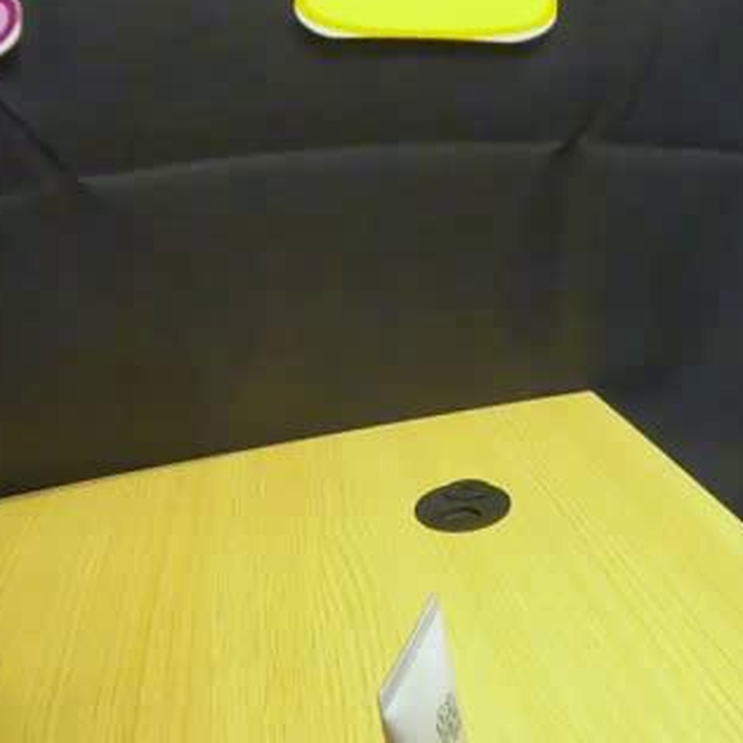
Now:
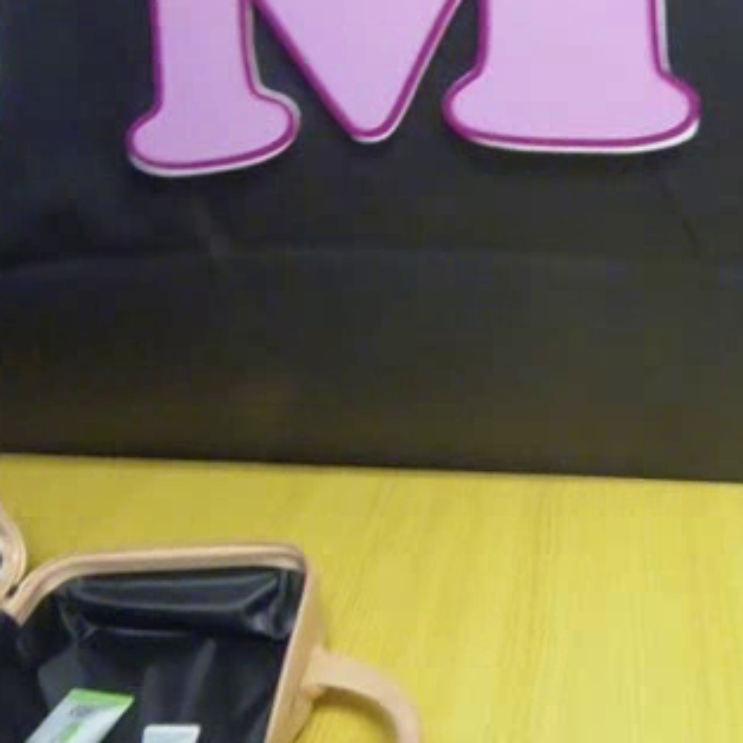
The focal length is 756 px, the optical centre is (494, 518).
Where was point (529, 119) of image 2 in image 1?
out of view
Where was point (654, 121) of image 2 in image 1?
out of view
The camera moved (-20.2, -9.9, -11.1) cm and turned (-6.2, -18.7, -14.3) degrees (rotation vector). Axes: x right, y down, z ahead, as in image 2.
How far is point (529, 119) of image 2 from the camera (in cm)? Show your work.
In image 1: out of view, so can't triangulate
Depth by eye: about 39.6 cm
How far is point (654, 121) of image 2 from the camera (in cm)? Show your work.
In image 1: out of view, so can't triangulate
Depth by eye: about 39.3 cm
